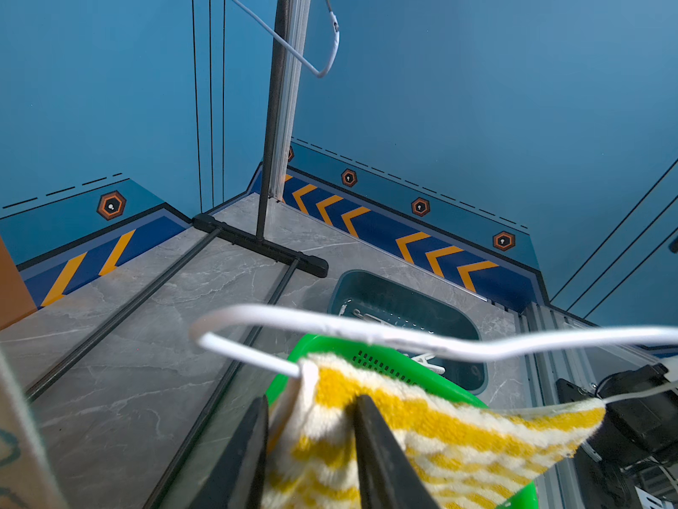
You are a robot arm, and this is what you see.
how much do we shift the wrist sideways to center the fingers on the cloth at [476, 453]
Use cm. Estimate: 6.3 cm right.
